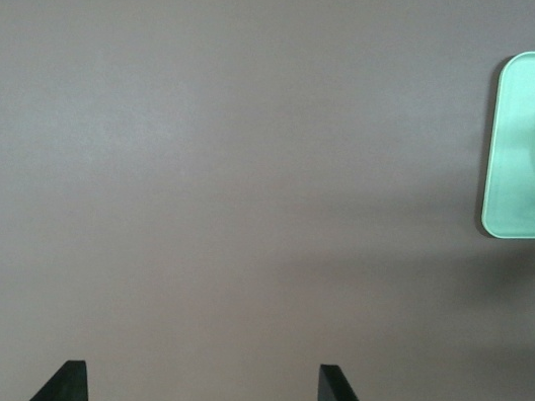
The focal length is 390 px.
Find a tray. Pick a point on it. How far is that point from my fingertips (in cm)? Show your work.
Where the fingertips would meet: pixel (203, 386), depth ~ 16.4 cm
Tray: pixel (518, 142), depth ~ 57.3 cm
Forward = object depth - fingertip depth = 57.3 - 16.4 = 40.9 cm
Right of the fingertips ~ 43.8 cm
Down from the fingertips ~ -20.4 cm
Distance = sqrt(forward**2 + right**2 + down**2) = sqrt(40.9**2 + 43.8**2 + (-20.4)**2) = 63.3 cm
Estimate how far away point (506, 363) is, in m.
0.640
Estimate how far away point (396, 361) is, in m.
0.647
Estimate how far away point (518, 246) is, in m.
0.605
